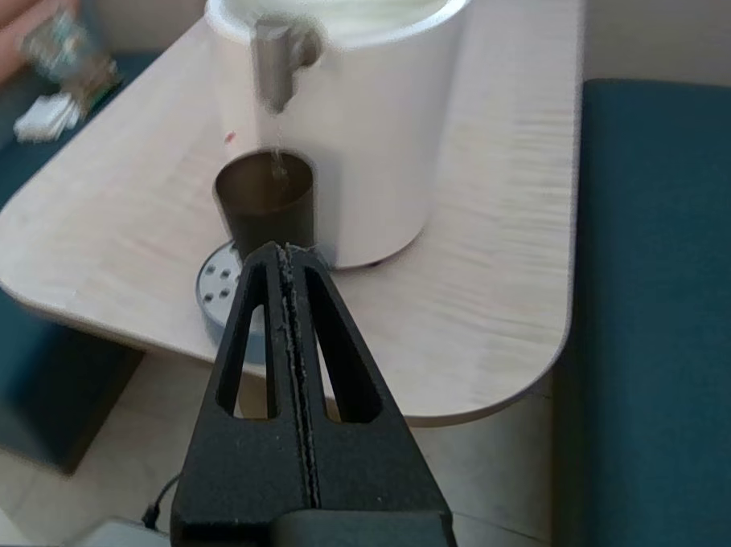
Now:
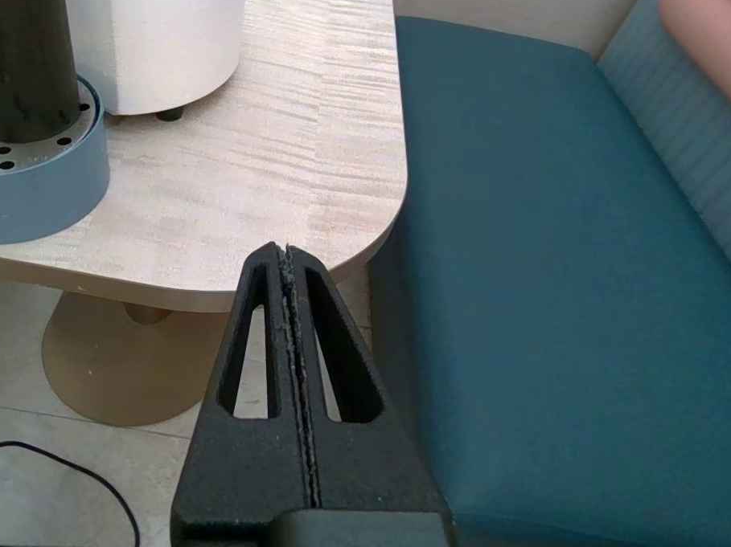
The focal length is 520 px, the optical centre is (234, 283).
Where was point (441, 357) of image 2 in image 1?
[616, 454]
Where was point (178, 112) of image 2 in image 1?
[380, 261]
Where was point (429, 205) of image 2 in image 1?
[618, 295]
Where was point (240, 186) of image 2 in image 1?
[424, 328]
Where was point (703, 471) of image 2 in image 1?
out of view
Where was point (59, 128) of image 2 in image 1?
hidden
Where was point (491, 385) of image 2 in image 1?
[671, 491]
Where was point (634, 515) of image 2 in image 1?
out of view
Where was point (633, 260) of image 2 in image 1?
out of view
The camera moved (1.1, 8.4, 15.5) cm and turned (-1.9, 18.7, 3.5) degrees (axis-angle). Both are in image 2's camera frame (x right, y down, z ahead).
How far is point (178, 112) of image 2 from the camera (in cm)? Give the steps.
Match in image 1: (380, 261)
Lens distortion: small
Corrected for the turn = (380, 261) rotated by (1.9, -18.7, -3.5) degrees = (205, 241)
Disparity in y = 241 - 112 = 129 px
Pixels from centre = 241 - 283 = -42 px
Depth = (focal length * move down - pixels from centre * move ahead) / disparity = (520 * 8.4 - (-42) * 15.5) / 129 = (4368 - (-651)) / 129 = 5019 / 129 = 38.9 cm
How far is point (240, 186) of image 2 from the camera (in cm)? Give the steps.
Match in image 1: (424, 328)
Lens distortion: small
Corrected for the turn = (424, 328) rotated by (1.9, -18.7, -3.5) degrees = (248, 302)
Disparity in y = 302 - 186 = 116 px
Pixels from centre = 302 - 283 = 19 px
Depth = (focal length * move down - pixels from centre * move ahead) / disparity = (520 * 8.4 - 19 * 15.5) / 116 = (4368 - 294.5) / 116 = 4073.5 / 116 = 35.1 cm
